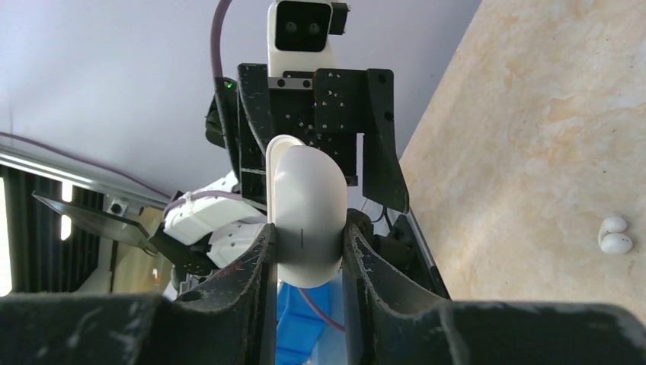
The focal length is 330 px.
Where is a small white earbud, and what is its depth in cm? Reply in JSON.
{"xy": [615, 242], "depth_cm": 23.3}
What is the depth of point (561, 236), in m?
0.290
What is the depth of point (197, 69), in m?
0.683
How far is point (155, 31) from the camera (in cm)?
64.8
